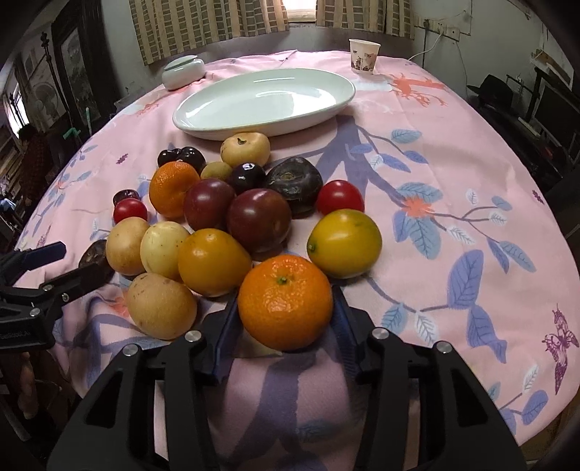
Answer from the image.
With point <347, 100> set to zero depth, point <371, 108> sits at 5 centimetres.
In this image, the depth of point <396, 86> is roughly 31 centimetres.
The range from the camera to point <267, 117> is 26 centimetres.
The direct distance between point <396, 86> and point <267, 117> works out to 27 centimetres.
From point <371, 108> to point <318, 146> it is 13 centimetres.
